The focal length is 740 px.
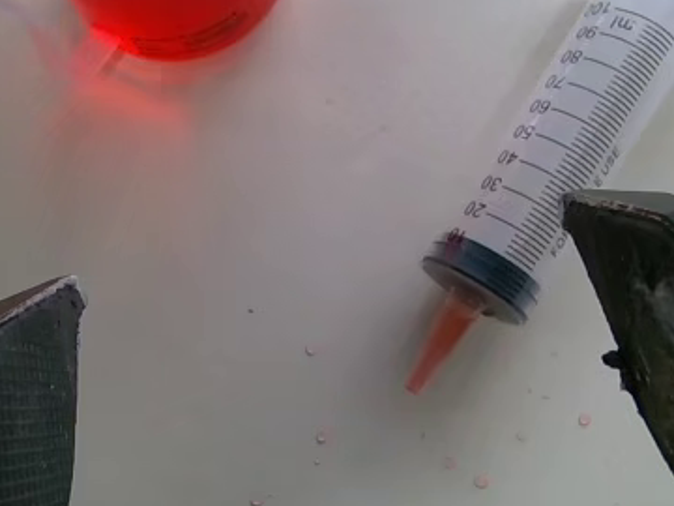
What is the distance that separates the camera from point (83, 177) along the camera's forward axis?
0.246 metres

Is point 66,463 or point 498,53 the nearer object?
point 66,463

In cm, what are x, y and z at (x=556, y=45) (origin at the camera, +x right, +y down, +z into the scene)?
(7.3, -7.0, 25.5)

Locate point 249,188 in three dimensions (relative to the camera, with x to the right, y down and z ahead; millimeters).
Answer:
(-29, -22, 245)

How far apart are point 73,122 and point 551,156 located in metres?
0.157

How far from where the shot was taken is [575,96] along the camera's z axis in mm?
220

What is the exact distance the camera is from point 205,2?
0.226m

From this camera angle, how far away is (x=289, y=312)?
0.778 ft

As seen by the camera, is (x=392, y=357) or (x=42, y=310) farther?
(x=392, y=357)

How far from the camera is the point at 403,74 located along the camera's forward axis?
0.253 metres

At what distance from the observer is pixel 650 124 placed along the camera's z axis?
0.247 metres

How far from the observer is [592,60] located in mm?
221

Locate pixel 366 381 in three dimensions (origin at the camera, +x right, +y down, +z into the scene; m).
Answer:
(0.008, 0.039, 0.233)

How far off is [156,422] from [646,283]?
0.178 meters

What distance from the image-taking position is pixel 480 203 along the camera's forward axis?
0.217 metres

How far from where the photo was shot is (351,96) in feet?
0.826

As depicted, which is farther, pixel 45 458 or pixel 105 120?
pixel 105 120

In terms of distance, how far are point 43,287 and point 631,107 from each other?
0.598 ft

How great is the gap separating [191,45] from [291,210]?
0.216 feet

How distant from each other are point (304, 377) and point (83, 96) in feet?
0.406

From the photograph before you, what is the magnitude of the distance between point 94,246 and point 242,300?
5.3 cm
